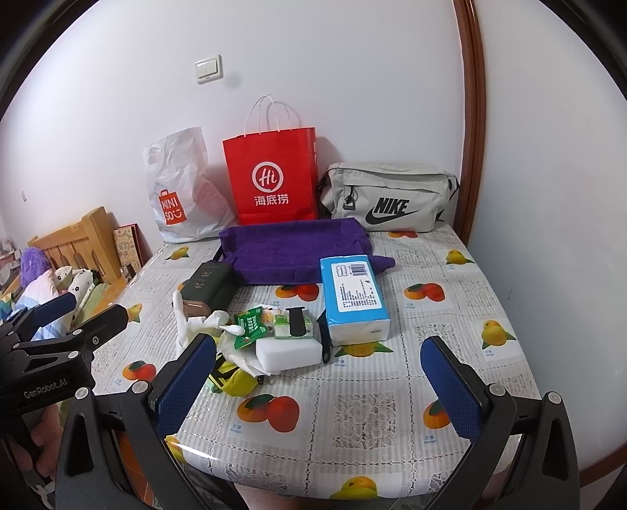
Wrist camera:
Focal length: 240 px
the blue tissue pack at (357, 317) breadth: 0.086 m
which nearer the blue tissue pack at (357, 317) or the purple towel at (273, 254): the blue tissue pack
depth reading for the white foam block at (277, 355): 0.288 m
